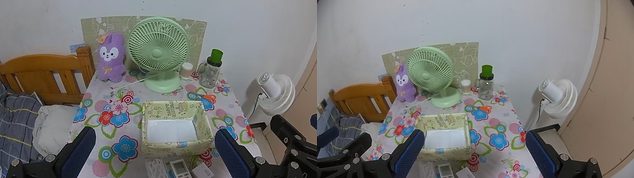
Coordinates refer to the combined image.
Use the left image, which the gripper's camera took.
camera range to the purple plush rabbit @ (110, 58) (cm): 61.2
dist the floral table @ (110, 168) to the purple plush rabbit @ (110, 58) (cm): 44.9
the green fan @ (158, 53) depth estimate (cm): 46.5
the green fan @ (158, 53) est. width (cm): 21.5
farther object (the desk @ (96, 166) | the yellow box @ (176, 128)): yellow box
